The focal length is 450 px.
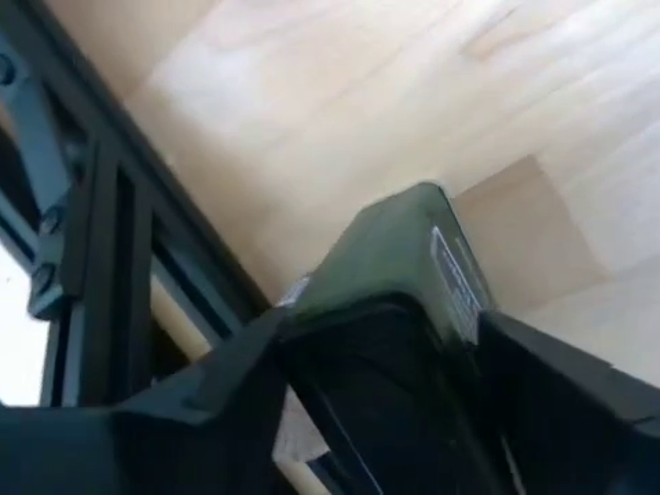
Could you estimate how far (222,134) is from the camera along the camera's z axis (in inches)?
6.30

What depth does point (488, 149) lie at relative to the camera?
136 mm

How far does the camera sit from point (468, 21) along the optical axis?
0.125m

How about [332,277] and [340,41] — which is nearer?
[332,277]

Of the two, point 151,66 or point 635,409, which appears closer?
point 635,409

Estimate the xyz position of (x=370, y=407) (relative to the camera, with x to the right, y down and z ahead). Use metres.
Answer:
(0.008, 0.032, 0.087)

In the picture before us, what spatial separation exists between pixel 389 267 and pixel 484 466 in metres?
0.043

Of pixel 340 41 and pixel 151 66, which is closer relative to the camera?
pixel 340 41

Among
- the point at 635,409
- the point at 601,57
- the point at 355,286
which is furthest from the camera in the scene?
the point at 601,57

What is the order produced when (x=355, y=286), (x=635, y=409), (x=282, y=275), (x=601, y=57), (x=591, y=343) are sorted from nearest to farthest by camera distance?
(x=635, y=409) < (x=355, y=286) < (x=601, y=57) < (x=591, y=343) < (x=282, y=275)

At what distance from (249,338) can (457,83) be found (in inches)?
3.80

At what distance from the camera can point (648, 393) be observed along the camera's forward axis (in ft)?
0.210

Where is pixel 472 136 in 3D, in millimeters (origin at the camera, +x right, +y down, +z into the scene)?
(43, -34, 136)

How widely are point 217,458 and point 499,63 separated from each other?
12.3 cm

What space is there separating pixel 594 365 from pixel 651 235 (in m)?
0.080

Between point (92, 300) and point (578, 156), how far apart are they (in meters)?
0.145

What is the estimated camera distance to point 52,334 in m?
0.125

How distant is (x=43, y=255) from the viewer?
12.9 centimetres

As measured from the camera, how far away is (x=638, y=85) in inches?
4.67

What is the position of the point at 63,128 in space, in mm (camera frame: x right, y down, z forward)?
(-89, -40, 149)

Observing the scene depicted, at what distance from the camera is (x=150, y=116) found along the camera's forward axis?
0.166 metres

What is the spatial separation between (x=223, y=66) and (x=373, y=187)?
0.213 feet

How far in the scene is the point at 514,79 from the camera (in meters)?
0.127
